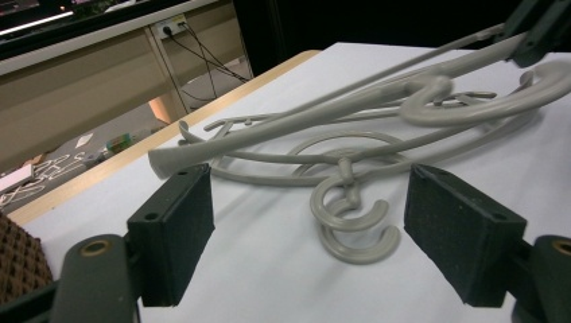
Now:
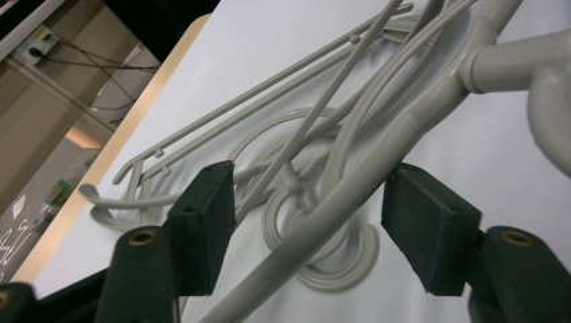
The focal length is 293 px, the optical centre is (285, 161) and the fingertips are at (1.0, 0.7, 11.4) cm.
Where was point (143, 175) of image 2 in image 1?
[229, 132]
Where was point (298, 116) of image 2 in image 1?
[369, 136]
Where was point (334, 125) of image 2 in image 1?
[395, 152]
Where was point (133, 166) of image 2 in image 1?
[225, 123]
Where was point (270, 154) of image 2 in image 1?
[336, 154]
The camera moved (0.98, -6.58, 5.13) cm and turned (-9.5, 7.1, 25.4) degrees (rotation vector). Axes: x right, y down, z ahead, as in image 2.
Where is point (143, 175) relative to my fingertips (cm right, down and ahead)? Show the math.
Same point in image 1: (229, 132)
Lens distortion: small
Corrected for the turn = (229, 132) rotated by (9.5, -7.1, -25.4) degrees = (171, 118)
Shift in y = 118 - 175 = -57 px
Pixels from centre = 118 - 161 = -43 px
Depth = (focal length * move down - pixels from centre * move ahead) / shift = (293 * (-6.58) - (-43) * 5.13) / (-57) = (-1927.94 - (-220.59)) / (-57) = -1707.35 / (-57) = 30.0 cm
Right of the camera ~ -14.7 cm
Down from the camera ~ 1.5 cm
Offset = (right, down, depth) - fingertips = (-14.7, 1.5, 30.0) - (1.0, 0.7, 11.4) = (-15.7, 0.8, 18.6) cm
Would the fingertips close on that exact spot? no
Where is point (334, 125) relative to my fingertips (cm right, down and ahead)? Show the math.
Same point in image 1: (395, 152)
Lens distortion: small
Corrected for the turn = (395, 152) rotated by (9.5, -7.1, -25.4) degrees = (334, 67)
Shift in y = 67 - 125 = -58 px
Pixels from centre = 67 - 161 = -94 px
Depth = (focal length * move down - pixels from centre * move ahead) / shift = (293 * (-6.58) - (-94) * 5.13) / (-58) = (-1927.94 - (-482.22)) / (-58) = -1445.72 / (-58) = 24.9 cm
Right of the camera = (x - centre x) * depth / focal length = (334 - 285) * 24.9 / 293 = 4.2 cm
Down from the camera = (y - centre y) * depth / focal length = (125 - 161) * 24.9 / 293 = -3.1 cm
Offset = (right, down, depth) - fingertips = (4.2, -3.1, 24.9) - (1.0, 0.7, 11.4) = (3.2, -3.8, 13.5) cm
Would the fingertips close on that exact spot? no
